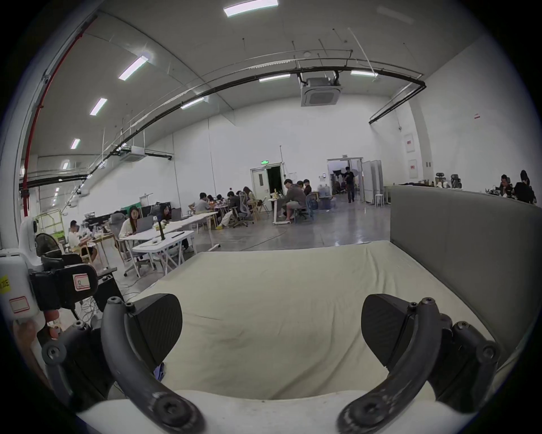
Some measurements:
Input: Distance, the point at (286, 226) to the point at (341, 216)?
A: 18.1 ft
B: 12.5 ft
C: 8.6 ft
D: 6.0 ft
Output: D
Input: Where along the depth axis is the point at (260, 336), counting from the camera?
A: 1.8 ft
B: 3.6 ft
Output: A
Input: Along the viewing direction, how far away is the point at (408, 267)?
A: 2.5 ft
B: 5.3 ft
Output: A
Input: Please determine how far apart the point at (334, 209) and the point at (238, 210) are.
A: 118.9 ft
B: 54.8 ft
C: 11.6 ft
D: 25.2 ft
Output: C
Input: Which of these is closer to the viewer: the point at (334, 209) or the point at (286, 226)?
A: the point at (334, 209)
B: the point at (286, 226)
Output: B
Input: How much deeper does the point at (341, 216) sit in the image than the point at (174, 221)?
A: 12.9 ft
B: 6.9 ft
Output: B
